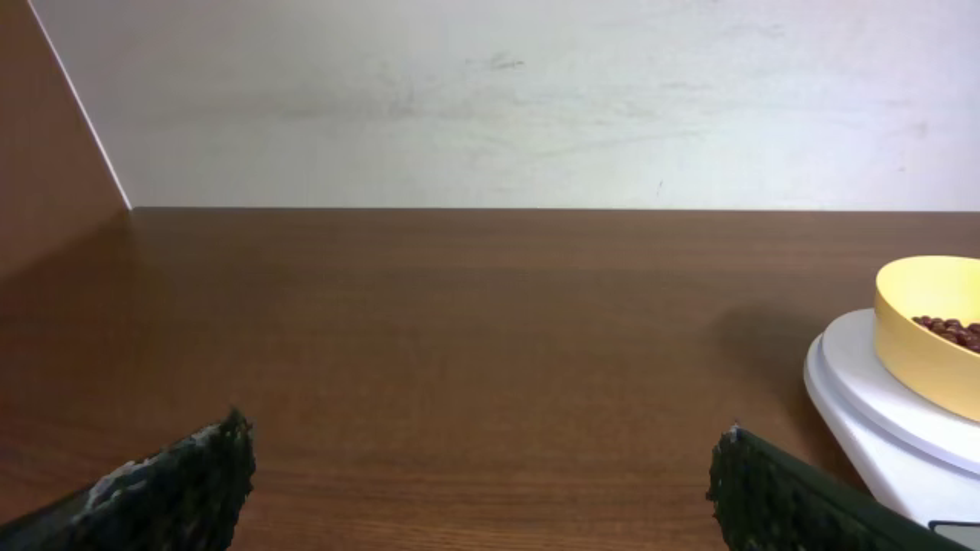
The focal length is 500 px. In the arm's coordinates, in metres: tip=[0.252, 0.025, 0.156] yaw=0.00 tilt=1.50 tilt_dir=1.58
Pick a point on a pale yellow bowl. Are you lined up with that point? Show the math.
Pale yellow bowl: pixel (927, 283)
Going straight down, the gripper lands: below the picture
Offset right in the picture ≈ 0.276 m
Offset up in the picture ≈ 0.208 m
Picture right, in the arm's axes = (cos(yaw), sin(yaw)) = (cos(0.00), sin(0.00)) = (1.000, 0.000)
Picture up, in the arm's axes = (-sin(yaw), cos(yaw)) = (0.000, 1.000)
Move = offset right × picture right + offset up × picture up = 0.276 × (1.000, 0.000) + 0.208 × (0.000, 1.000) = (0.276, 0.208) m
New position = tip + move = (0.252, 0.025) + (0.276, 0.208) = (0.528, 0.233) m
Length of the move = √(0.276² + 0.208²) = 0.346 m
Lined up (within 0.02 m)? 0.346 ≥ 0.02, so no
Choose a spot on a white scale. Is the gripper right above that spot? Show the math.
White scale: pixel (910, 443)
Going straight down, the gripper lands: below the picture
Offset right in the picture ≈ 0.217 m
Offset up in the picture ≈ 0.118 m
Picture right, in the arm's axes = (cos(yaw), sin(yaw)) = (cos(0.00), sin(0.00)) = (1.000, 0.000)
Picture up, in the arm's axes = (-sin(yaw), cos(yaw)) = (0.000, 1.000)
Move = offset right × picture right + offset up × picture up = 0.217 × (1.000, 0.000) + 0.118 × (0.000, 1.000) = (0.217, 0.118) m
New position = tip + move = (0.252, 0.025) + (0.217, 0.118) = (0.469, 0.143) m
Length of the move = √(0.217² + 0.118²) = 0.247 m
Lined up (within 0.02 m)? 0.247 ≥ 0.02, so no
